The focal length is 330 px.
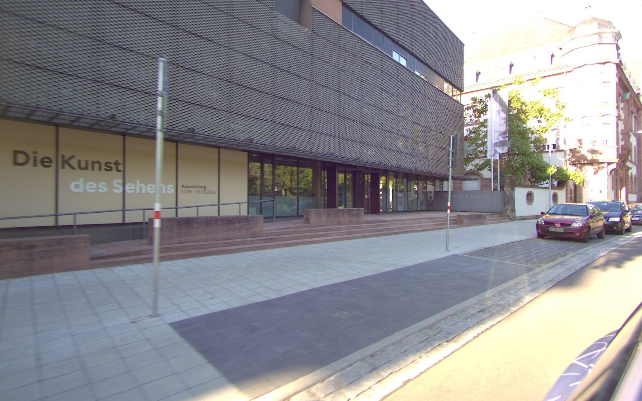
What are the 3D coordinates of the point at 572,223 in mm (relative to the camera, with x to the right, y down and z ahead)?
(9375, 931, 12175)

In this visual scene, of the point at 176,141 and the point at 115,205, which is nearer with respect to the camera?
the point at 115,205

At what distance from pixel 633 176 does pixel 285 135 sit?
173 feet

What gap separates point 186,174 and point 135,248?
4.13 m

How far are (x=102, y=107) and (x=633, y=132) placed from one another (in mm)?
60124

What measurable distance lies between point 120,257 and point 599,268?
10.3 meters

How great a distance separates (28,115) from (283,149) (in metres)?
7.26

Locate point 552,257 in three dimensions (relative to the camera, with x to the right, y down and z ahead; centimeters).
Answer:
(604, 151, 851)

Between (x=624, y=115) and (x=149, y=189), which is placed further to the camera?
(x=624, y=115)

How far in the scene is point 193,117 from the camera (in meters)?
10.8

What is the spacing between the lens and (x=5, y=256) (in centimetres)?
574

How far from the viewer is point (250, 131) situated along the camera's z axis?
40.8 feet

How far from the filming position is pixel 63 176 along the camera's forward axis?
8866 mm

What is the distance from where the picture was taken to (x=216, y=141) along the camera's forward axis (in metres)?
10.7

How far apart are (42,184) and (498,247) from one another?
42.0 feet

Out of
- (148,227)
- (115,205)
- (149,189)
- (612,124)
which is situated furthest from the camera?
(612,124)

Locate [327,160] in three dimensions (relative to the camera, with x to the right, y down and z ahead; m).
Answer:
(0.51, -1.68, 15.91)

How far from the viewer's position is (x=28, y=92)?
7.95m

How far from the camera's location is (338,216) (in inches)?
508

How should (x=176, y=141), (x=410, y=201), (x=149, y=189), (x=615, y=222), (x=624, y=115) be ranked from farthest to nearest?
(x=624, y=115) → (x=410, y=201) → (x=615, y=222) → (x=176, y=141) → (x=149, y=189)

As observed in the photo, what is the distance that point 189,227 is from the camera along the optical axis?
8.64 m

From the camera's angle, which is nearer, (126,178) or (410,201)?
(126,178)

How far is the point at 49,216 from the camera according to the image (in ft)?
28.4
